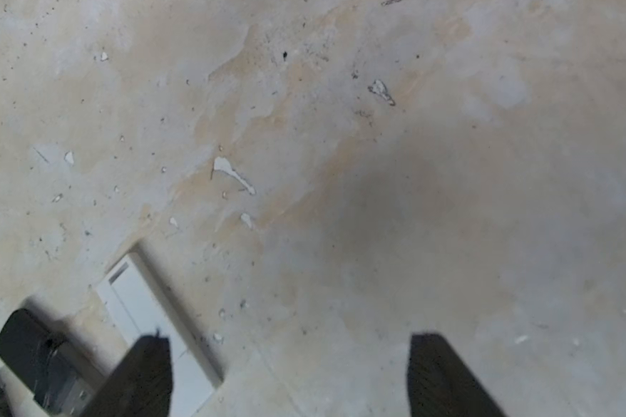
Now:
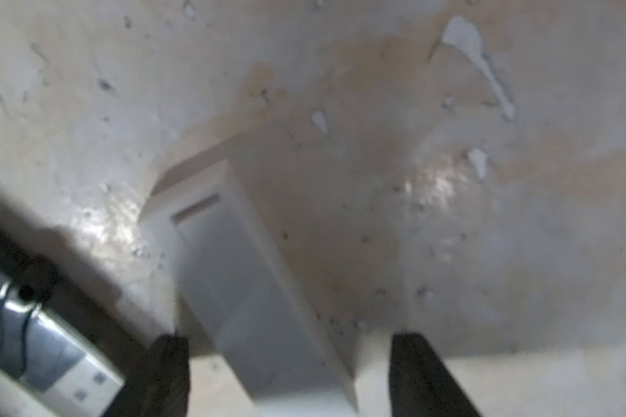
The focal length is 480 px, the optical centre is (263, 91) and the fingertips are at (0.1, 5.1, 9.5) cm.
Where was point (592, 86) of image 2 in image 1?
[282, 167]
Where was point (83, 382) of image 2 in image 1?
[75, 399]
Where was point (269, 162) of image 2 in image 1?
[155, 248]
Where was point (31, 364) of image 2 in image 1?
[50, 393]
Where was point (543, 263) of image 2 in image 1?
[298, 267]
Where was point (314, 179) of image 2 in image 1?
[176, 251]
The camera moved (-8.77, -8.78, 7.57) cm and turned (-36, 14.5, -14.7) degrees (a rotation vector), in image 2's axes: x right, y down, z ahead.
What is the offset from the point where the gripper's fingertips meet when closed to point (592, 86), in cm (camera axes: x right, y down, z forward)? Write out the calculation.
Match in image 1: (282, 167)
Lens distortion: small
Without the rotation = (282, 167) rotated by (36, -14.5, 14.7) degrees = (172, -169)
Disparity in x = 172 − 592 = -420 px
Pixels from centre = 172 − 263 = -91 px
Depth = (focal length × move right − pixels from centre × move ahead) ÷ disparity = (480 × (-8.77) − (-91) × 7.57) ÷ (-420) = (-4209.6 − (-688.87)) ÷ (-420) = -3520.73 ÷ (-420) = 8.4 cm
Right of the camera = (x − centre x) × depth ÷ focal length = (592 − 263) × 8.4 ÷ 480 = 5.8 cm
Down from the camera = (y − centre y) × depth ÷ focal length = (86 − 91) × 8.4 ÷ 480 = -0.1 cm
Offset = (right, down, depth) − fingertips = (5.8, -0.1, 8.4) − (0.1, 5.1, 9.5) = (5.7, -5.2, -1.1) cm
Between the fingers? no
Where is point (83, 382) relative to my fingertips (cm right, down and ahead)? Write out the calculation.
Match in image 1: (75, 399)
Lens distortion: small
Without the rotation = (75, 399) rotated by (36, -14.5, 14.7) degrees = (-80, 11)
Disparity in y = 11 − 382 = -371 px
Pixels from centre = 11 − 91 = -80 px
Depth = (focal length × move down − pixels from centre × move ahead) ÷ disparity = (480 × (-8.78) − (-80) × 7.57) ÷ (-371) = (-4214.4 − (-605.6)) ÷ (-371) = -3608.8 ÷ (-371) = 9.7 cm
Right of the camera ≈ -3.6 cm
Down from the camera ≈ 5.5 cm
Offset = (right, down, depth) − fingertips = (-3.6, 5.5, 9.7) − (0.1, 5.1, 9.5) = (-3.7, 0.4, 0.2) cm
Between the fingers? maybe
